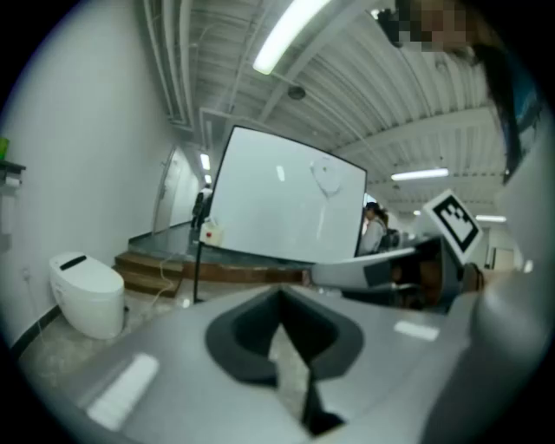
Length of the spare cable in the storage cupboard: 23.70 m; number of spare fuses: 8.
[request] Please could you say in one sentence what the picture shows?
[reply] The picture shows a fisheye view of a large indoor room with a whiteboard, a white toilet and grey equipment in the foreground.
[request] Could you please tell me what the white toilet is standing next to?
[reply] The white toilet is on the floor next to the wall, near some brown steps.
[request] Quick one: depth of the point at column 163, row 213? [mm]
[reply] It's roughly 2574 mm from the lens.
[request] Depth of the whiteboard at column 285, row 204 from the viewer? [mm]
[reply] 896 mm.
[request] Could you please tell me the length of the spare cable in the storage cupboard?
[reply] 23.70 m
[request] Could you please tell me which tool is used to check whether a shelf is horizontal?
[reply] A spirit level
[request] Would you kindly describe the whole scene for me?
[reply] This is a wide, fisheye view of an indoor space with a pale wall, a ribbed ceiling and bright strip lights. A large whiteboard stands in the middle, with a white toilet and brown steps to its left and people partly visible in the background. A black-and-white square marker is on the right, and grey and black equipment fills the foreground.
